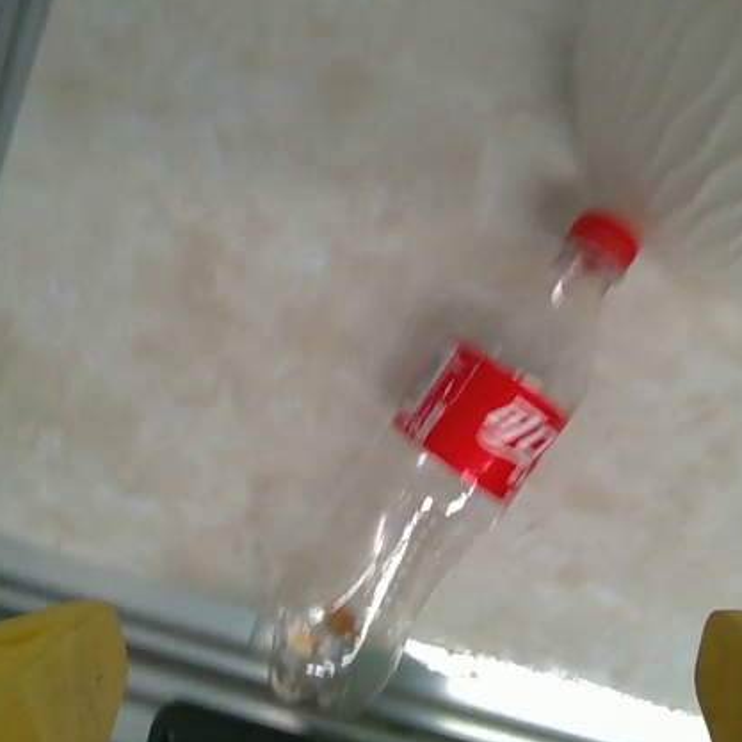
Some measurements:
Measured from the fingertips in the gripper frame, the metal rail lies 8.8 cm right, 21.3 cm down and 15.8 cm forward.
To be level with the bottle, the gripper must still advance 16.5 cm.
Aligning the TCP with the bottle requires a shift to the right.
